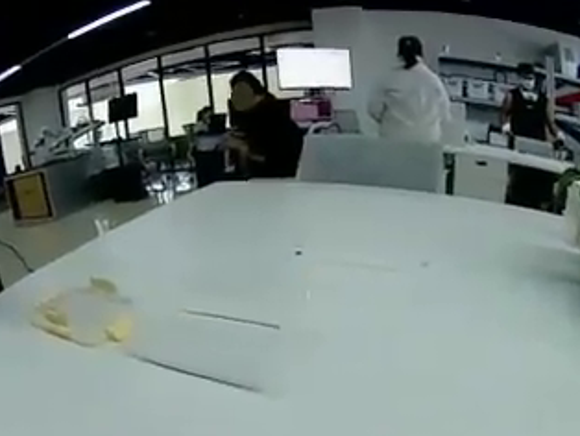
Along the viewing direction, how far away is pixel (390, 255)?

roughly 25.2 in

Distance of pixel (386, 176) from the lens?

roughly 46.8 in

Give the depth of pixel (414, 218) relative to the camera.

roughly 33.8 in

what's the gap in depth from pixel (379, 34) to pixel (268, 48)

roughly 34.5 in

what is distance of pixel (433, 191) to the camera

roughly 45.0 in

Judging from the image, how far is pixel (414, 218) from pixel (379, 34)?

roughly 188.6 in

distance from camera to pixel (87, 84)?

roughly 229.3 in

